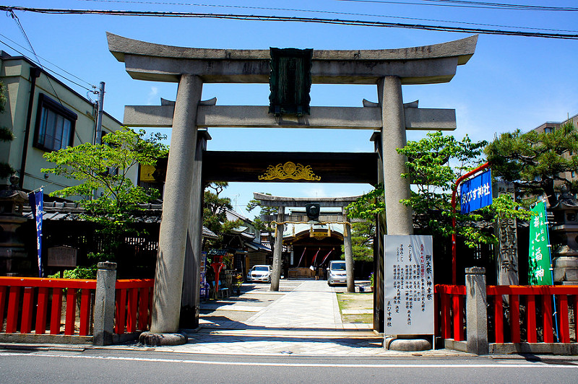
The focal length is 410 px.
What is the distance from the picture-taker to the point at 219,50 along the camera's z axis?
987 centimetres

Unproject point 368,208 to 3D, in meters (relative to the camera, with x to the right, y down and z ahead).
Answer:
(1.91, 0.39, 9.80)

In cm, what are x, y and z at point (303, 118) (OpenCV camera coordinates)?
(35, -173, 966)

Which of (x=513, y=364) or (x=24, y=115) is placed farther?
(x=24, y=115)

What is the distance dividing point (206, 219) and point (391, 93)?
17908mm

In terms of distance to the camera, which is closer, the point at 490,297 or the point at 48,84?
the point at 490,297

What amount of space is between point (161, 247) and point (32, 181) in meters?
11.9

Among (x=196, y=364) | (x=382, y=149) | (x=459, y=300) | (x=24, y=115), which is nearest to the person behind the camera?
(x=196, y=364)

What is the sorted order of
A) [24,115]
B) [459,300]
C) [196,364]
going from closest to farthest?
[196,364]
[459,300]
[24,115]

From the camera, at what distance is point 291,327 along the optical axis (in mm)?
11141

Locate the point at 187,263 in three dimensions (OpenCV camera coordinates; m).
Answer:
(-2.55, 1.79, 10.28)

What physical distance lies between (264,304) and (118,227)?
819 centimetres

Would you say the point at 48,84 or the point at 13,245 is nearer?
the point at 13,245

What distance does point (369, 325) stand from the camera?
11547mm

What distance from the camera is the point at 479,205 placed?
792 centimetres

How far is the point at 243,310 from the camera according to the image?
580 inches

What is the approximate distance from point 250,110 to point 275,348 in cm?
537

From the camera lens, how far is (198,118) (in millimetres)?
9844

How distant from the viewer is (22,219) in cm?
1067

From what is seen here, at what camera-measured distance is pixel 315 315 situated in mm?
13930

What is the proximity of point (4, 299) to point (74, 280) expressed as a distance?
153 cm

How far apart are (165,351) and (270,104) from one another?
19.0ft

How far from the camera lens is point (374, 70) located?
9.73 m
